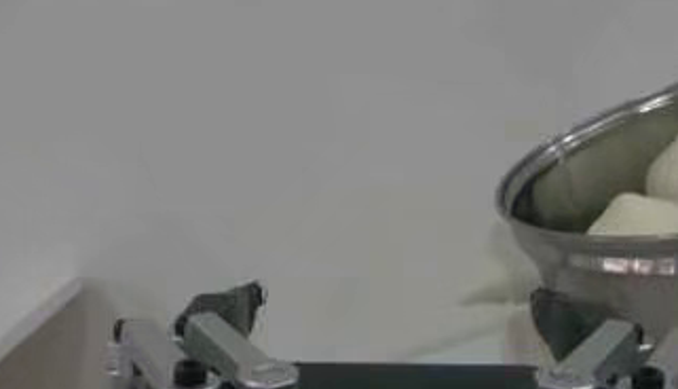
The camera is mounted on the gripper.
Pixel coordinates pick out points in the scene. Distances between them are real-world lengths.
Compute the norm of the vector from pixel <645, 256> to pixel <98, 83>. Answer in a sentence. A straight line from pixel <645, 256> to pixel <98, 83> would be 0.571 metres long.
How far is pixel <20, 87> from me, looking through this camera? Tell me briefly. Looking through the camera, pixel <20, 87> is about 0.708 metres away.
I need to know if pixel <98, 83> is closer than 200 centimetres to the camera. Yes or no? yes
